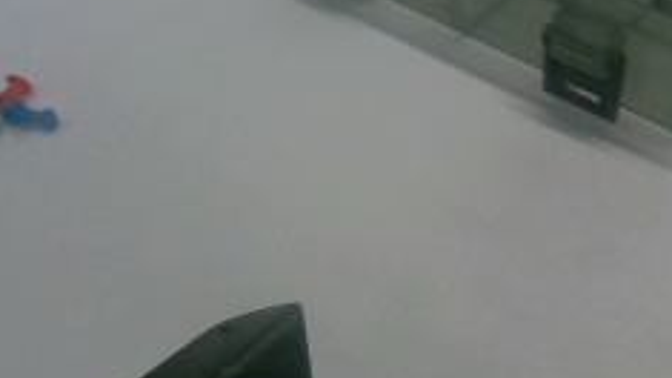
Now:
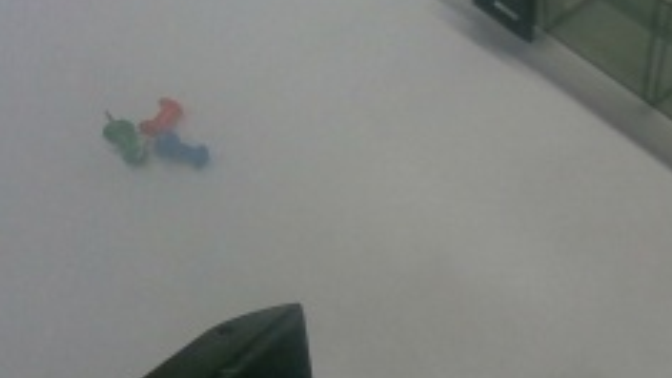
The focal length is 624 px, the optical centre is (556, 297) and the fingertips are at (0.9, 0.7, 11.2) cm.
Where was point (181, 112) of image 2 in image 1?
[29, 87]
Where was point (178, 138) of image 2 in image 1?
[26, 107]
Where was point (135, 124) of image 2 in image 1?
out of view
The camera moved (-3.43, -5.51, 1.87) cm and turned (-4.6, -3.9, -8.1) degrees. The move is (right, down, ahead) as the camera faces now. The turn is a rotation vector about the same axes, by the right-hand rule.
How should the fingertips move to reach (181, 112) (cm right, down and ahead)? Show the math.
In image 1: (29, 87)
Lens distortion: small
Without the rotation = (29, 87) rotated by (4.6, 3.9, 8.1) degrees = (118, -27)
Parallax in y = -27 - 112 = -139 px
Pixels from centre = -27 - 297 = -324 px
Depth = (focal length · move down - pixels from centre · move ahead) / parallax = (624 · (-5.51) - (-324) · 1.87) / (-139) = (-3438.24 - (-605.88)) / (-139) = -2832.36 / (-139) = 20.4 cm
Right of the camera = (x - centre x) · depth / focal length = (181 - 556) · 20.4 / 624 = -12.3 cm
Down from the camera = (y - centre y) · depth / focal length = (112 - 297) · 20.4 / 624 = -6.0 cm
Offset = (right, down, depth) - fingertips = (-12.3, -6.0, 20.4) - (0.9, 0.7, 11.2) = (-13.2, -6.7, 9.2) cm
If I closed now, would that point be between the fingertips? no
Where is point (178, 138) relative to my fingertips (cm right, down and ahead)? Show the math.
In image 1: (26, 107)
Lens distortion: small
Without the rotation = (26, 107) rotated by (4.6, 3.9, 8.1) degrees = (114, -7)
Parallax in y = -7 - 138 = -145 px
Pixels from centre = -7 - 297 = -304 px
Depth = (focal length · move down - pixels from centre · move ahead) / parallax = (624 · (-5.51) - (-304) · 1.87) / (-145) = (-3438.24 - (-568.48)) / (-145) = -2869.76 / (-145) = 19.8 cm
Right of the camera = (x - centre x) · depth / focal length = (178 - 556) · 19.8 / 624 = -12.0 cm
Down from the camera = (y - centre y) · depth / focal length = (138 - 297) · 19.8 / 624 = -5.0 cm
Offset = (right, down, depth) - fingertips = (-12.0, -5.0, 19.8) - (0.9, 0.7, 11.2) = (-12.9, -5.7, 8.6) cm
If I closed now, would that point be between the fingertips? no
